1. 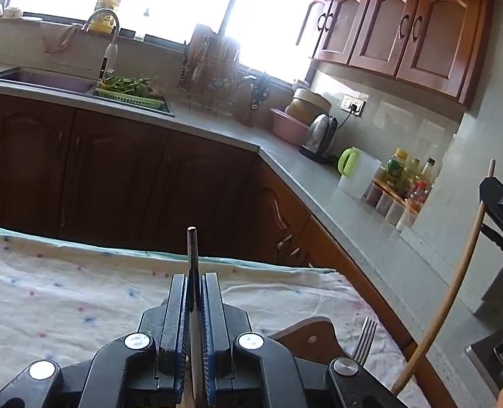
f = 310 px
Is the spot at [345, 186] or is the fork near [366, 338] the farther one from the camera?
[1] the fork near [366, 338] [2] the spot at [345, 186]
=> [2] the spot at [345, 186]
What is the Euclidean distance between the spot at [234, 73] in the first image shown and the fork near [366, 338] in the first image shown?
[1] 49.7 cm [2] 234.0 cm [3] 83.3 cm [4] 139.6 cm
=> [4] 139.6 cm
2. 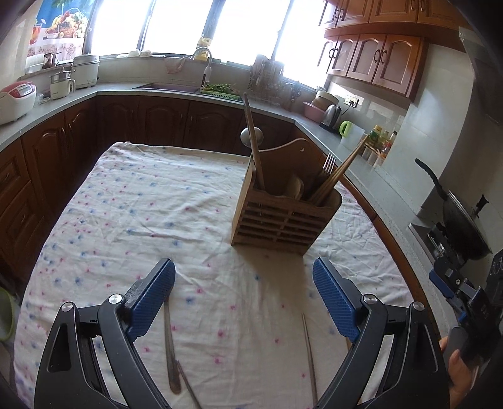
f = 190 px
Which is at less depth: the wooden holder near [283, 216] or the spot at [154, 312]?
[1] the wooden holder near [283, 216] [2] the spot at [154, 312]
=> [2] the spot at [154, 312]
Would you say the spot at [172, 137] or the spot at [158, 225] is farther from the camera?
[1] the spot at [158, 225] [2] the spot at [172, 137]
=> [2] the spot at [172, 137]
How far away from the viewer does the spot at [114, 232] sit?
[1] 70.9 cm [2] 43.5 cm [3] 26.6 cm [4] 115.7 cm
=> [3] 26.6 cm
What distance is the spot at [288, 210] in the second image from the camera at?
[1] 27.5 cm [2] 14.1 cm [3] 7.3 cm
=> [1] 27.5 cm
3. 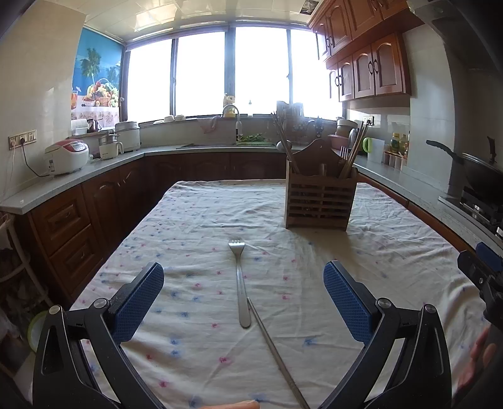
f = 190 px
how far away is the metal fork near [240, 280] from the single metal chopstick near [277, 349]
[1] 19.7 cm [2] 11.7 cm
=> [2] 11.7 cm
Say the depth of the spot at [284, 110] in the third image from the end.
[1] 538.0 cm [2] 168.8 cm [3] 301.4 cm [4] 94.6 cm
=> [2] 168.8 cm
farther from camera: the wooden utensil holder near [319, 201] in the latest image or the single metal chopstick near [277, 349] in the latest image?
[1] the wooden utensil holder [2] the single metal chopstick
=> [1] the wooden utensil holder
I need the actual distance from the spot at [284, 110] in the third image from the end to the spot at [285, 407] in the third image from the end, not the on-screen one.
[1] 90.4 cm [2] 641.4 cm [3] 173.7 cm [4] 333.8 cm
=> [3] 173.7 cm
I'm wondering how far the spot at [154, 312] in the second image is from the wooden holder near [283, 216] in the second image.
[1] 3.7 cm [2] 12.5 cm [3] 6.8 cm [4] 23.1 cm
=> [4] 23.1 cm
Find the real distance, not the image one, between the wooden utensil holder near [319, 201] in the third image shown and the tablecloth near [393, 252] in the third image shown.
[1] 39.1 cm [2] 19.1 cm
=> [2] 19.1 cm
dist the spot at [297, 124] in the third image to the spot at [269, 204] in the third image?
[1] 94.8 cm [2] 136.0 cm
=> [2] 136.0 cm
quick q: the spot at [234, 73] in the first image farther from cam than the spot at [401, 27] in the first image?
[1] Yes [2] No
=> [1] Yes
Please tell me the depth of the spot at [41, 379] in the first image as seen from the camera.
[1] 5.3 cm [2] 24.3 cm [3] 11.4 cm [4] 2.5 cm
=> [1] 5.3 cm
